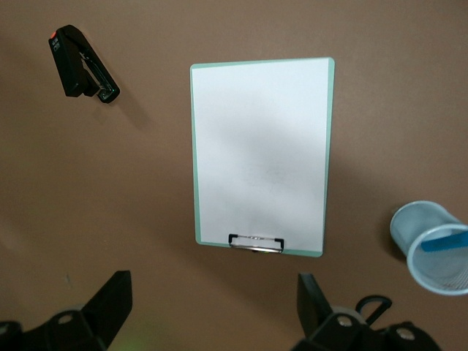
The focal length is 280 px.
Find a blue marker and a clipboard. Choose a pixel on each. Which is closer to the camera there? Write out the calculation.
Blue marker: at (434, 245), depth ≈ 36.5 cm
Clipboard: at (262, 112), depth ≈ 44.2 cm
Comparison: 36.5 < 44.2
Closer to the camera: blue marker
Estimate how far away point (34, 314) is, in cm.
67.1
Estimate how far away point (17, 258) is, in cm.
64.8
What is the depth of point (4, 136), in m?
0.585
